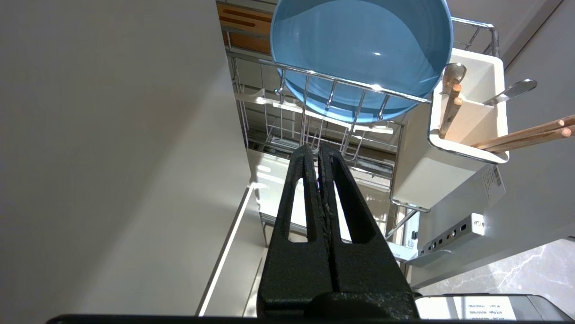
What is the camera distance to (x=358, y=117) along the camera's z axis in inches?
16.00

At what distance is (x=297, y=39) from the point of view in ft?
1.278

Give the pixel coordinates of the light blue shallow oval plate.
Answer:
[359,50]

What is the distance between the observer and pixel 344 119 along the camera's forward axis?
411mm

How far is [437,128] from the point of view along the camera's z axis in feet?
1.067

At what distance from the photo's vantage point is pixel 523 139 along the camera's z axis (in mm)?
268
